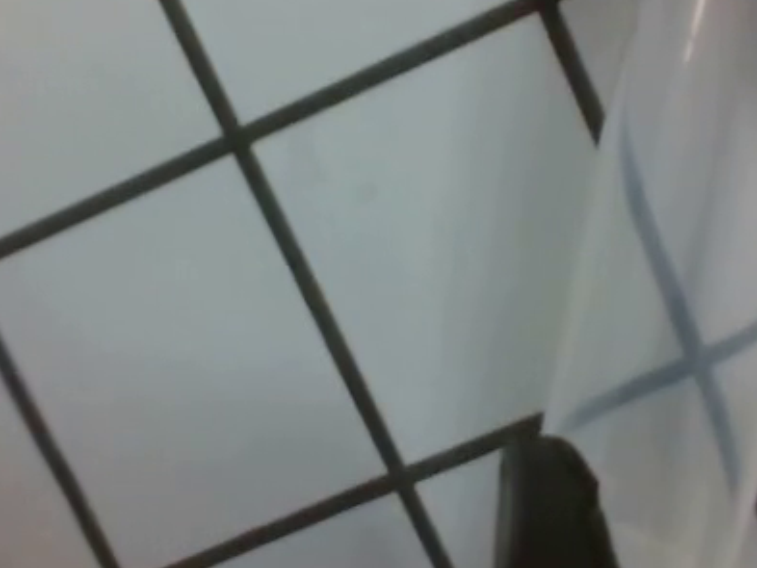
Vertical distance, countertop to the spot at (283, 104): 0.0 cm
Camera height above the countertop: 14.3 cm
